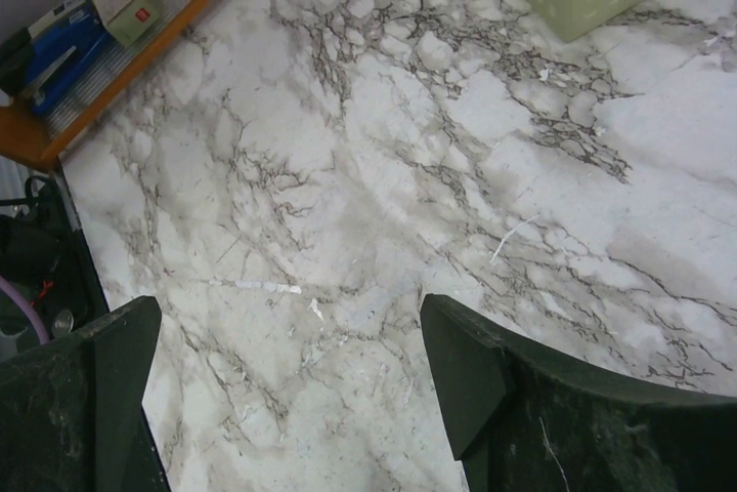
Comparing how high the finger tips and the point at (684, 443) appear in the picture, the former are higher.
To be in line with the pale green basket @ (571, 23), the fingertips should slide 7.1 in right.
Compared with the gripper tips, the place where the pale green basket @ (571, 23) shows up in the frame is higher.
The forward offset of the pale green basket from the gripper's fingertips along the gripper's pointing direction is 8.5 in.
